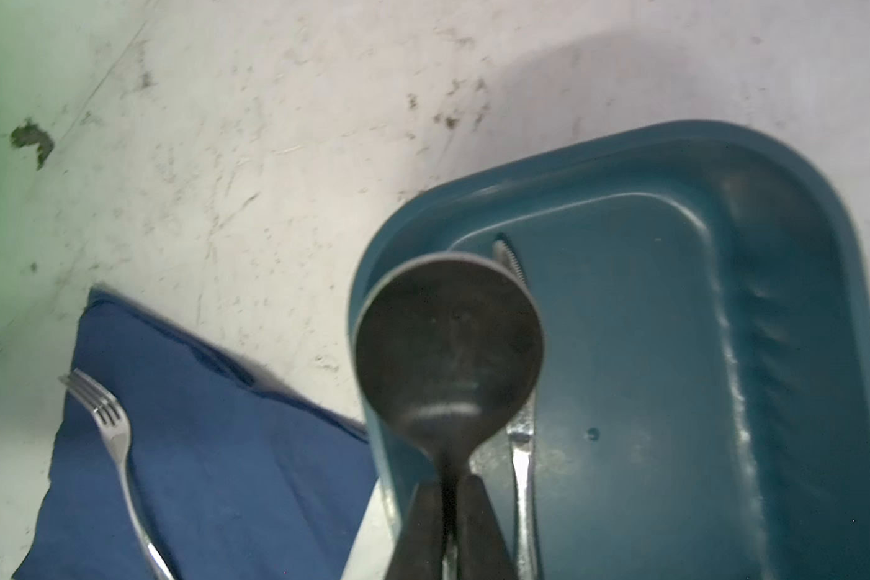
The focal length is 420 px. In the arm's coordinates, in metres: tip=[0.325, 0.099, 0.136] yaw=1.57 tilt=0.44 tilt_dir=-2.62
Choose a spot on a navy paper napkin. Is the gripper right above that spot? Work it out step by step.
Navy paper napkin: pixel (251, 471)
Going straight down, the gripper lands at: (494, 345)
Gap right in the picture ≈ -0.140 m
Gap up in the picture ≈ -0.077 m
Picture right, in the arm's axes = (cos(yaw), sin(yaw)) = (cos(1.57), sin(1.57)) = (0.001, 1.000)
Picture up, in the arm's axes = (-sin(yaw), cos(yaw)) = (-1.000, 0.001)
Move = gap right × picture right + gap up × picture up = -0.140 × (0.001, 1.000) + (-0.077) × (-1.000, 0.001) = (0.077, -0.140) m
Goal = tip + move = (0.325, 0.099) + (0.077, -0.140) = (0.402, -0.041) m
Length of the move = √(0.077² + (-0.140)²) = 0.160 m
Lined up (within 0.02 m)? 0.160 ≥ 0.02, so no
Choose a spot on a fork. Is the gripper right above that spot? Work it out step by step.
Fork: pixel (94, 397)
Going straight down, the gripper lands at: (494, 345)
Gap right in the picture ≈ -0.246 m
Gap up in the picture ≈ -0.043 m
Picture right, in the arm's axes = (cos(yaw), sin(yaw)) = (cos(1.57), sin(1.57)) = (0.001, 1.000)
Picture up, in the arm's axes = (-sin(yaw), cos(yaw)) = (-1.000, 0.001)
Move = gap right × picture right + gap up × picture up = -0.246 × (0.001, 1.000) + (-0.043) × (-1.000, 0.001) = (0.043, -0.246) m
Goal = tip + move = (0.325, 0.099) + (0.043, -0.246) = (0.368, -0.147) m
Length of the move = √(0.043² + (-0.246)²) = 0.250 m
Lined up (within 0.02 m)? 0.250 ≥ 0.02, so no
